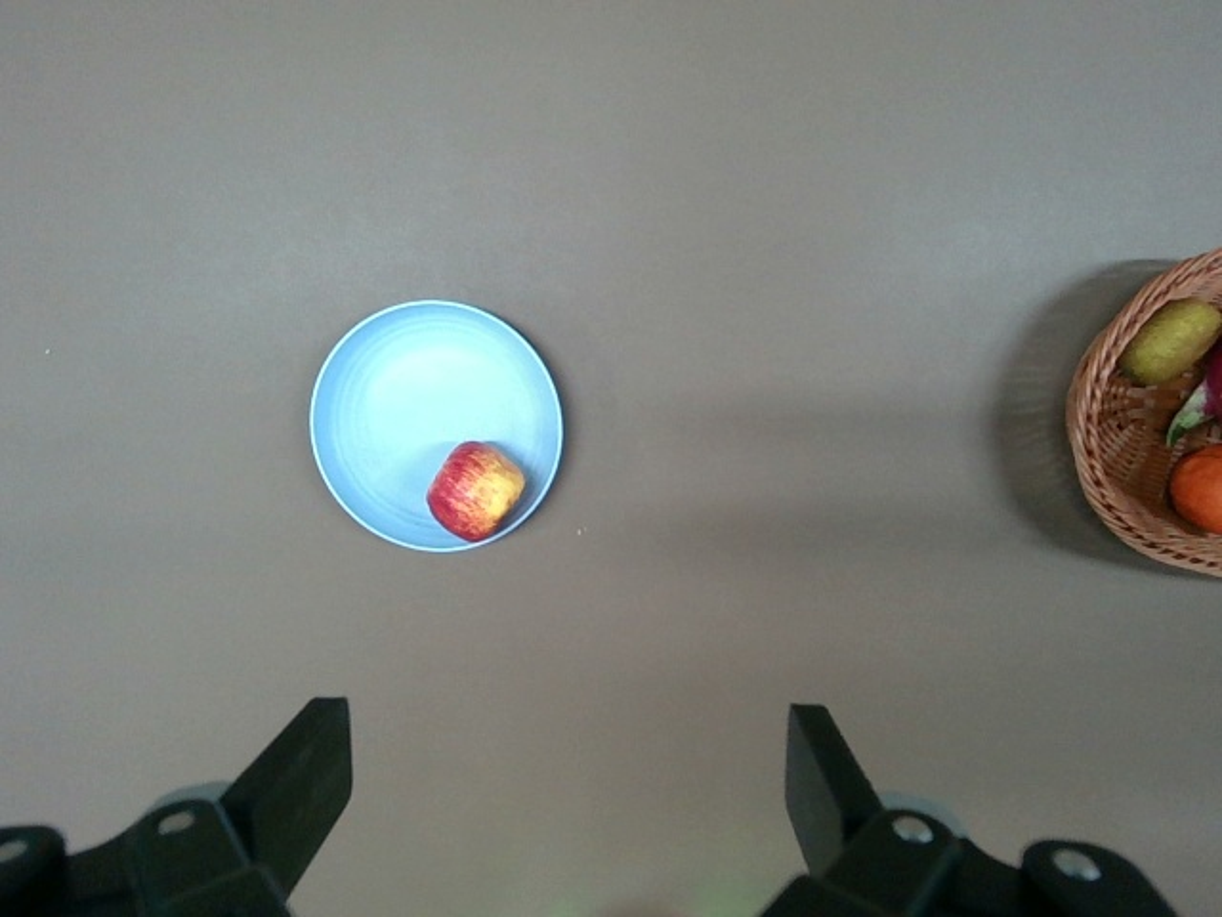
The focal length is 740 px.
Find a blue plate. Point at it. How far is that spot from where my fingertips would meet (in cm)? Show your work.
Where the fingertips would meet: pixel (570, 746), depth ~ 16.4 cm
Blue plate: pixel (411, 390), depth ~ 59.3 cm
Ahead = object depth - fingertip depth = 59.3 - 16.4 = 42.9 cm
Right of the fingertips ~ -15.4 cm
Down from the fingertips ~ -12.3 cm
Distance = sqrt(ahead**2 + right**2 + down**2) = sqrt(42.9**2 + (-15.4)**2 + (-12.3)**2) = 47.2 cm
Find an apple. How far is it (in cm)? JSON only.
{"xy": [478, 490], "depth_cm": 54.0}
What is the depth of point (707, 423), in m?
0.607
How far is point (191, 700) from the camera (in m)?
0.647
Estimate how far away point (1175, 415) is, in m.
0.590
